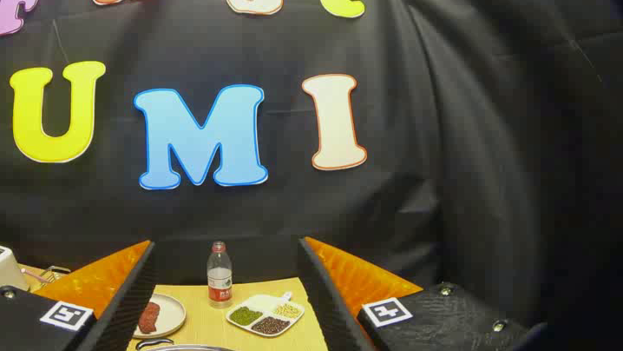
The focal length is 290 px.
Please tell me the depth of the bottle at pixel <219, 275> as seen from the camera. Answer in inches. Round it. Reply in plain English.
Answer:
The z-distance from the camera to the bottle at pixel <219, 275> is 24 in.
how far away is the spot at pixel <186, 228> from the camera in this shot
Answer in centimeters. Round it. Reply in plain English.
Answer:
From the lens, the spot at pixel <186, 228> is about 70 cm away.
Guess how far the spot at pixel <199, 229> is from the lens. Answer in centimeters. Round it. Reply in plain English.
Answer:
The camera is separated from the spot at pixel <199, 229> by 71 cm.
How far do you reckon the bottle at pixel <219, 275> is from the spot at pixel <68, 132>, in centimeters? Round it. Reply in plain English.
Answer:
A string stretched from the bottle at pixel <219, 275> to the spot at pixel <68, 132> would measure 57 cm.
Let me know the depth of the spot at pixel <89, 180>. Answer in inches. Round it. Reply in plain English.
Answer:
The spot at pixel <89, 180> has a depth from the camera of 22 in.
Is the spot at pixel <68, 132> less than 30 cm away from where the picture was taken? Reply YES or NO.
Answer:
NO
